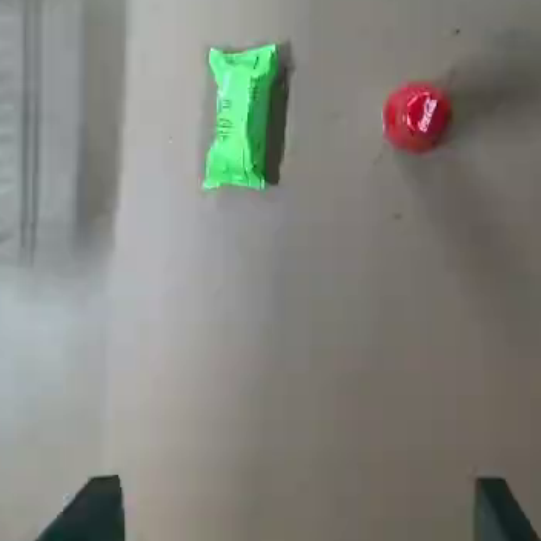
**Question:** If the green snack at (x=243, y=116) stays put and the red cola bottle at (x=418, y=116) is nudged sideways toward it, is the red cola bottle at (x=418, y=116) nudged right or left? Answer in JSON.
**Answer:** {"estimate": "left"}

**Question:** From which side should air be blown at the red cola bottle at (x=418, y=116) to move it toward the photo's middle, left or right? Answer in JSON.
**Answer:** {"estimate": "right"}

